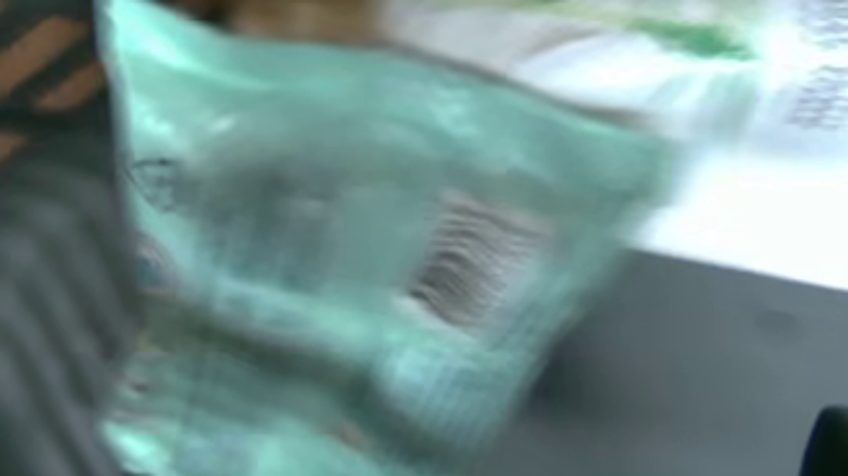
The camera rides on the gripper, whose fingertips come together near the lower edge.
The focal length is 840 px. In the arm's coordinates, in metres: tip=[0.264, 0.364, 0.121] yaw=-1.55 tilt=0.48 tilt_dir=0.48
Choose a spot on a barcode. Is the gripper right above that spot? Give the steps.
Barcode: pixel (487, 241)
Where the gripper would land: (408, 341)
Error right in the picture ≈ 0.013 m
Error up in the picture ≈ 0.019 m
Picture right, in the arm's axes = (cos(yaw), sin(yaw)) = (cos(-1.55), sin(-1.55)) = (0.021, -1.000)
Picture up, in the arm's axes = (-sin(yaw), cos(yaw)) = (1.000, 0.021)
Move = error right × picture right + error up × picture up = 0.013 × (0.021, -1.000) + 0.019 × (1.000, 0.021) = (0.019, -0.013) m
New position = tip + move = (0.264, 0.364) + (0.019, -0.013) = (0.283, 0.351) m
Distance to move = √(0.019² + (-0.013)²) = 0.023 m
Lined up (within 0.02 m)? 0.023 ≥ 0.02, so no
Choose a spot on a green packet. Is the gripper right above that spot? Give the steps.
Green packet: pixel (383, 208)
Where the gripper would land: (408, 341)
Error right in the picture ≈ -0.004 m
Error up in the picture ≈ 0.024 m
Picture right, in the arm's axes = (cos(yaw), sin(yaw)) = (cos(-1.55), sin(-1.55)) = (0.021, -1.000)
Picture up, in the arm's axes = (-sin(yaw), cos(yaw)) = (1.000, 0.021)
Move = error right × picture right + error up × picture up = -0.004 × (0.021, -1.000) + 0.024 × (1.000, 0.021) = (0.024, 0.005) m
New position = tip + move = (0.264, 0.364) + (0.024, 0.005) = (0.288, 0.369) m
Distance to move = √(0.024² + 0.005²) = 0.025 m
Lined up (within 0.02 m)? 0.025 ≥ 0.02, so no
